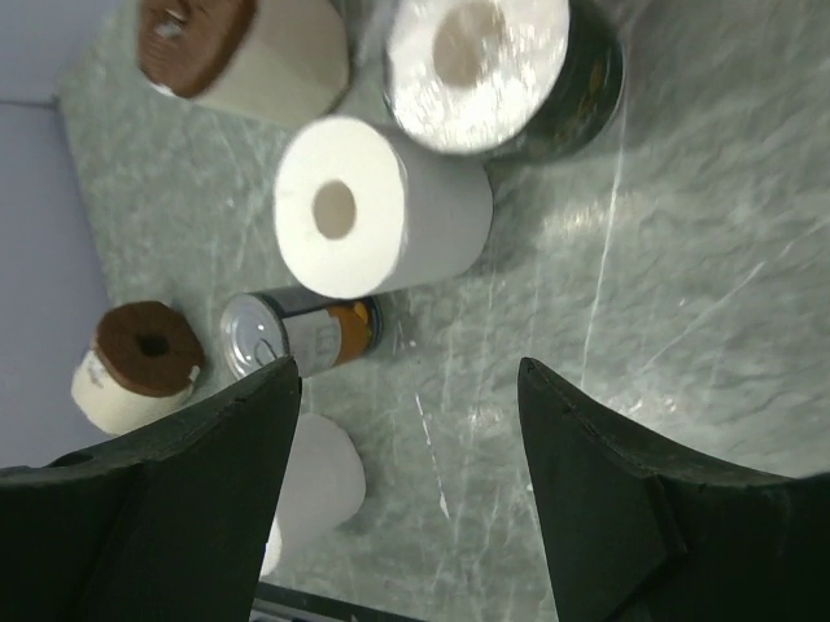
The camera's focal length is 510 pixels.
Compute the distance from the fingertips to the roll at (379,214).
155 millimeters
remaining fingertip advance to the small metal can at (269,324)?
132 millimeters
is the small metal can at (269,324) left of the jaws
Yes
